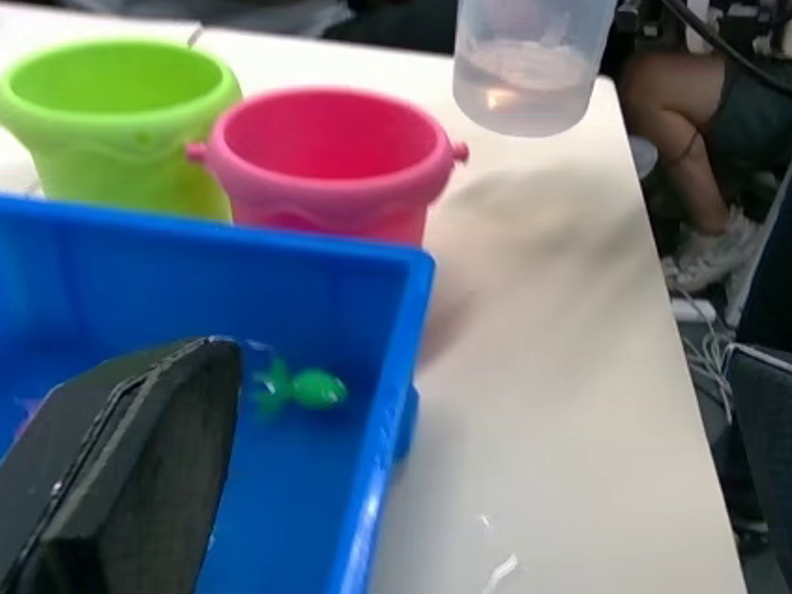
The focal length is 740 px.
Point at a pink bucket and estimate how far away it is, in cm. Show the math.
Position in the image: (276, 150)
Edge pixels: (194, 144), (448, 176)
Apparent size = √((448 − 194)² + (176 − 144)²) = 256 px
True size ≈ 12.0 cm
Depth = focal length × true size ÷ apparent size = 740 × 12.0 ÷ 256 = 34.7 cm
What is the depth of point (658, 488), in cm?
32.1
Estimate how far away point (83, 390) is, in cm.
7.1
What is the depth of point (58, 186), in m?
0.348
